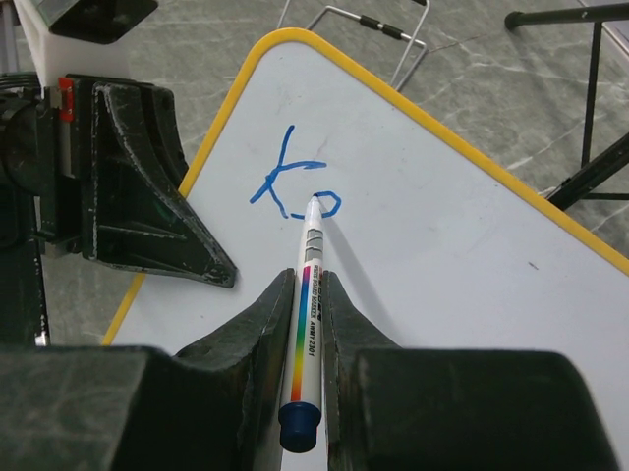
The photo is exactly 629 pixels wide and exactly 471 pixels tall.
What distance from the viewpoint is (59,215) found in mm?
203

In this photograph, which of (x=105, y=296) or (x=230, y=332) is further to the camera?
(x=105, y=296)

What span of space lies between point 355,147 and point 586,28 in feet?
1.610

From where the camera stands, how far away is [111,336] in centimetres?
27.0

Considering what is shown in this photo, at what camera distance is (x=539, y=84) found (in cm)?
46.0

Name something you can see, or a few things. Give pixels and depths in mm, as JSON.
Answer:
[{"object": "lettering", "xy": [273, 176], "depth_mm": 205}, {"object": "marker", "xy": [308, 324], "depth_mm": 113}]

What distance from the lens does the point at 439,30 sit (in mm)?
497

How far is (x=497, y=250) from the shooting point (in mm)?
187

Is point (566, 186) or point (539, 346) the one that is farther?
point (566, 186)

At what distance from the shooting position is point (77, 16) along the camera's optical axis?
179 millimetres

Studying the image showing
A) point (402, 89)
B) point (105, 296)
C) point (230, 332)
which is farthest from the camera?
point (402, 89)

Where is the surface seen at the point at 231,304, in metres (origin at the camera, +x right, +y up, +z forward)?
(-0.055, -0.044, 0.238)

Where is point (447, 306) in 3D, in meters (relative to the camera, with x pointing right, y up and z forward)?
(0.066, -0.038, 0.202)

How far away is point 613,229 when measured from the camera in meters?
0.391

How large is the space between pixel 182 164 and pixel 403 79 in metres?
0.329

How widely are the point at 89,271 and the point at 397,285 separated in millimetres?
339

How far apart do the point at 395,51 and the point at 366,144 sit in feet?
1.186

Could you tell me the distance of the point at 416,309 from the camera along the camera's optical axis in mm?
207
